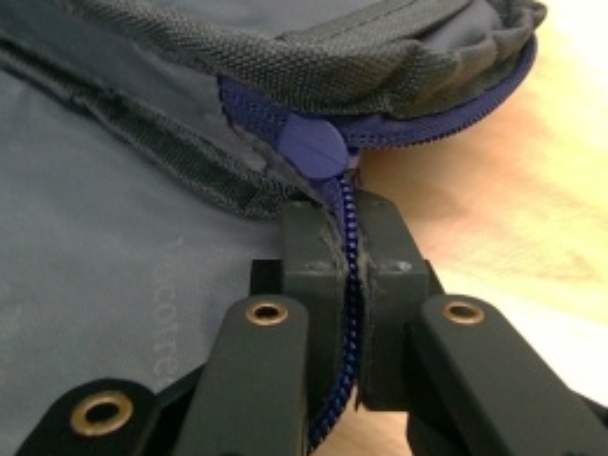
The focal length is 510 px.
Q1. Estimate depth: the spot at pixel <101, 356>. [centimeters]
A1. Its depth is about 13.5 cm.

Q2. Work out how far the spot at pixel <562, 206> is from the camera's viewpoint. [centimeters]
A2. Depth: 13.5 cm.

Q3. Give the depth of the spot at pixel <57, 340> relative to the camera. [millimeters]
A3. 140 mm from the camera.

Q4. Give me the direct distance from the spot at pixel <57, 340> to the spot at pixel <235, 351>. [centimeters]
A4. About 9.6 cm.

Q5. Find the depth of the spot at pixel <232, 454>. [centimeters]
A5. Depth: 5.1 cm.

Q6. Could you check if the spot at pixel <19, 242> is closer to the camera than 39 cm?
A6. yes

